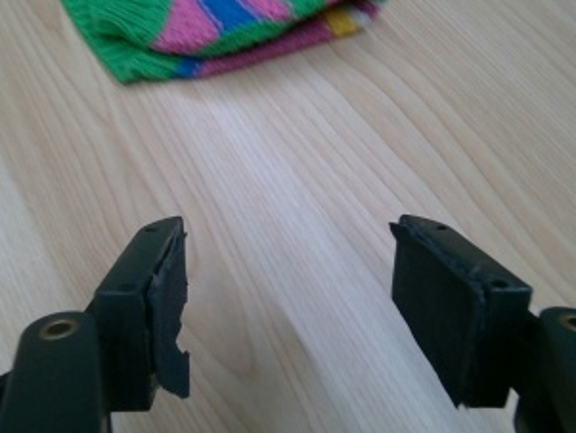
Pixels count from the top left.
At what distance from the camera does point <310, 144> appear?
6.6 inches
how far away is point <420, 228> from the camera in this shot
3.7 inches
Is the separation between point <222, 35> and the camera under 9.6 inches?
yes
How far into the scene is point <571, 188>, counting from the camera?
7.5 inches
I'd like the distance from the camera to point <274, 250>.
5.8 inches
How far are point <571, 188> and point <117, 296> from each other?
7.8 inches
